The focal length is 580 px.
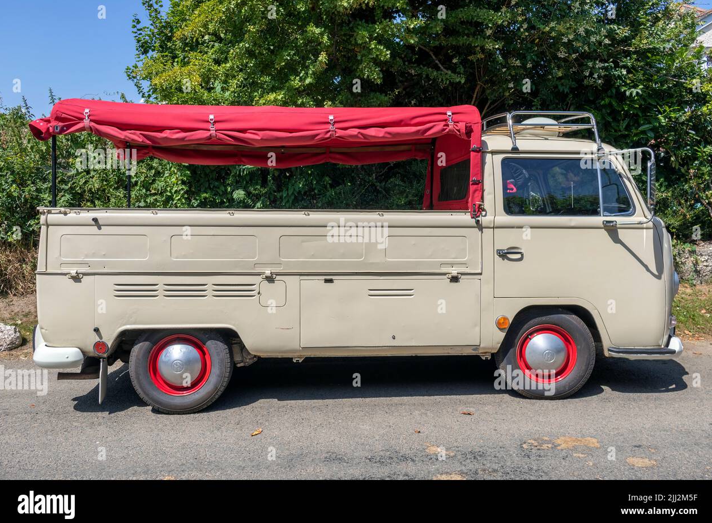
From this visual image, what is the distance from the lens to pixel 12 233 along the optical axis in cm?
914

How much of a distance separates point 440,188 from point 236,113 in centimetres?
264

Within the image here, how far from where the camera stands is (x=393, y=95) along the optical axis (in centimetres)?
1008

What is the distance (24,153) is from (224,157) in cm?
470

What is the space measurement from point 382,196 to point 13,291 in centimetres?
606

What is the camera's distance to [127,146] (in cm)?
629

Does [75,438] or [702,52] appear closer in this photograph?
[75,438]

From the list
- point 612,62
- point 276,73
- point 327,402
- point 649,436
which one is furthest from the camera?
point 612,62

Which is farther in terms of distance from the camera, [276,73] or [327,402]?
[276,73]

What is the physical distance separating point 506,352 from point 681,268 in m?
6.10

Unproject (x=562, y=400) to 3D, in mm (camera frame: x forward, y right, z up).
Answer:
(5573, 1967, -1326)

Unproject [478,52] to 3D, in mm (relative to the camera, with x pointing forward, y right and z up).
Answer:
(9009, 1889, 3231)

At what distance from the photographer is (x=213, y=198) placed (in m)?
9.88

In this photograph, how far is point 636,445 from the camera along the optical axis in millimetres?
4534

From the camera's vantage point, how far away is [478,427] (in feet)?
16.1

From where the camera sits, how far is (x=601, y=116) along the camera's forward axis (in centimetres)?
1030

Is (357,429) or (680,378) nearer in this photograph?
(357,429)

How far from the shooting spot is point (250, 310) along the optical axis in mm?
5148

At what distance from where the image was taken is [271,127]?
5.23 metres

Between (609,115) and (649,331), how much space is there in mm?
6183

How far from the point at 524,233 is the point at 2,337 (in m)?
6.57

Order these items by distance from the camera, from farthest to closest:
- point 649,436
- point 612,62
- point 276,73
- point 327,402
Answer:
point 612,62, point 276,73, point 327,402, point 649,436

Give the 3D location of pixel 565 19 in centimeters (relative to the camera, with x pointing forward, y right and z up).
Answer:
(889, 319, 369)
